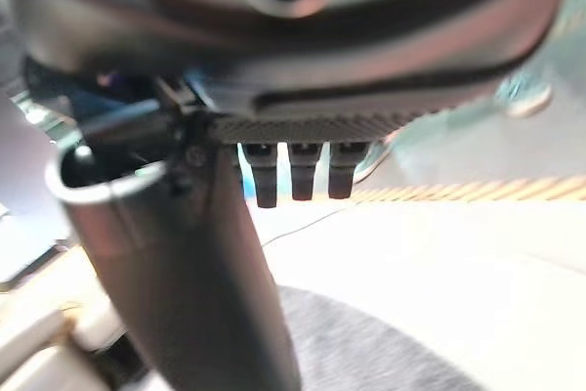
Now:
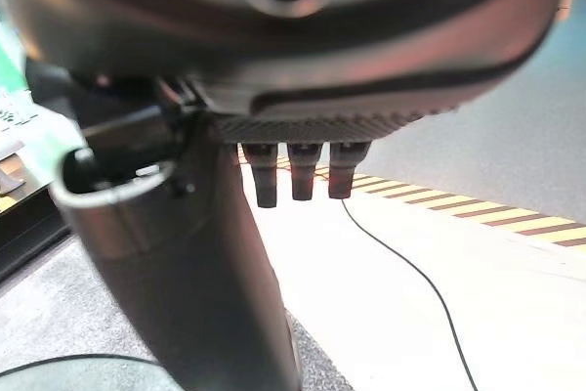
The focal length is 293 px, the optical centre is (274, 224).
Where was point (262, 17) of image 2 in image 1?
on the gripper
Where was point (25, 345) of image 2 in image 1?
out of view
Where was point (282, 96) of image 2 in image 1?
on the gripper
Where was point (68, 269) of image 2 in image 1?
hidden
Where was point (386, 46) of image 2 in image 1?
on the gripper
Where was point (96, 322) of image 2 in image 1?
hidden
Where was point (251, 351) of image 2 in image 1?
on the gripper
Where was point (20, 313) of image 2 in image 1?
hidden
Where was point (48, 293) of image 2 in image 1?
hidden
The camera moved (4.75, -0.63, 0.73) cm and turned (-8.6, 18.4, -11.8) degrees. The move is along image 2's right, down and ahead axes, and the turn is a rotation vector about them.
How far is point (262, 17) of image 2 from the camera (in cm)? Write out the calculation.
In image 1: it moves with the camera, so can't triangulate
Estimated depth ≈ 4.4 cm
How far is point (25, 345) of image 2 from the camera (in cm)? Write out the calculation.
In image 1: out of view, so can't triangulate
Estimated depth ≈ 64.6 cm
